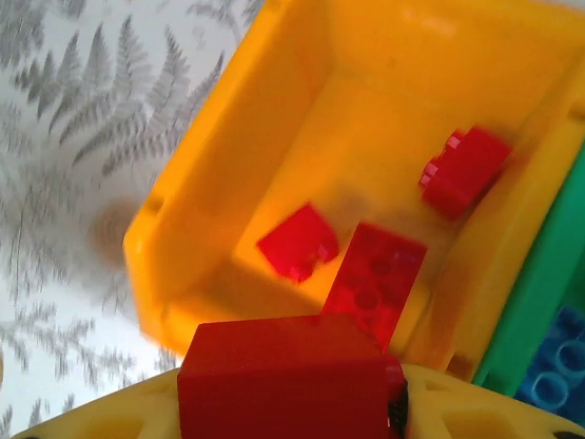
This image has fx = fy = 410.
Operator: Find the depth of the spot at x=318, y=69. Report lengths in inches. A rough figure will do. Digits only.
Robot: 8
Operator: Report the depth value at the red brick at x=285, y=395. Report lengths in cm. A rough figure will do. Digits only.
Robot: 7
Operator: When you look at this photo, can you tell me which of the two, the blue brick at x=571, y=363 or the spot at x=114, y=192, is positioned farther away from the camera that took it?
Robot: spot at x=114, y=192
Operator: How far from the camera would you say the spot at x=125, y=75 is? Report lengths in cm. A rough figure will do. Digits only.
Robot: 26
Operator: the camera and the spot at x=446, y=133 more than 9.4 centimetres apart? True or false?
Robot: True.
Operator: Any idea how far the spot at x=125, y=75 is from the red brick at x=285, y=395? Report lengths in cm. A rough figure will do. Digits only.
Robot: 24
